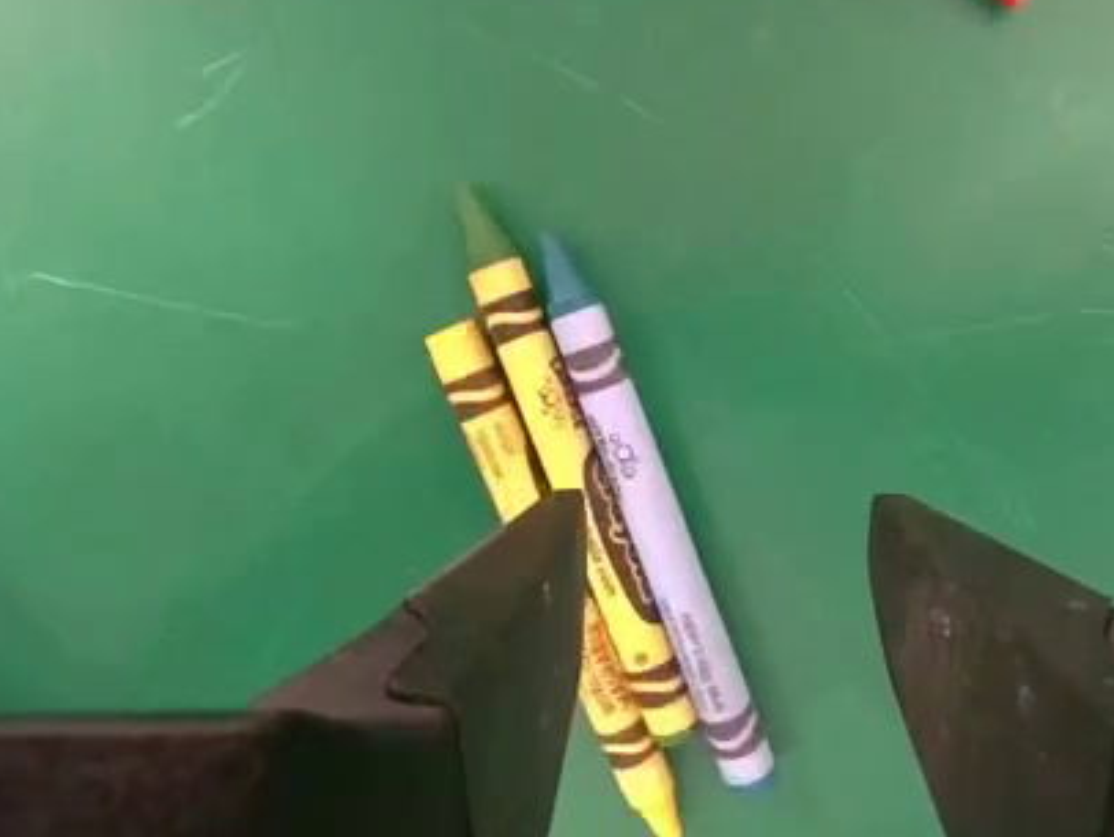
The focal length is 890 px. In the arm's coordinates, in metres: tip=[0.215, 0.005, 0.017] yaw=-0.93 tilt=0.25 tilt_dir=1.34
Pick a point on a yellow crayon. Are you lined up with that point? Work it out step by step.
Yellow crayon: at (506, 295)
Where the gripper would land: (745, 473)
Error right in the picture ≈ -0.035 m
Error up in the picture ≈ 0.027 m
Picture right, in the arm's axes = (cos(yaw), sin(yaw)) = (cos(-0.93), sin(-0.93)) = (0.598, -0.802)
Picture up, in the arm's axes = (-sin(yaw), cos(yaw)) = (0.802, 0.598)
Move = error right · picture right + error up · picture up = -0.035 · (0.598, -0.802) + 0.027 · (0.802, 0.598) = (0.001, 0.044) m
Goal = tip + move = (0.215, 0.005) + (0.001, 0.044) = (0.216, 0.049) m
Distance to move = √(0.001² + 0.044²) = 0.044 m
Lined up (within 0.02 m)? 0.044 ≥ 0.02, so no
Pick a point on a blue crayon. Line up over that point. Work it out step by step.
Blue crayon: at (602, 385)
Where the gripper would land: (745, 473)
Error right in the picture ≈ -0.021 m
Error up in the picture ≈ 0.014 m
Picture right, in the arm's axes = (cos(yaw), sin(yaw)) = (cos(-0.93), sin(-0.93)) = (0.598, -0.802)
Picture up, in the arm's axes = (-sin(yaw), cos(yaw)) = (0.802, 0.598)
Move = error right · picture right + error up · picture up = -0.021 · (0.598, -0.802) + 0.014 · (0.802, 0.598) = (-0.001, 0.025) m
Goal = tip + move = (0.215, 0.005) + (-0.001, 0.025) = (0.214, 0.030) m
Distance to move = √((-0.001)² + 0.025²) = 0.025 m
Lined up already (within 0.02 m)? 0.025 ≥ 0.02, so no
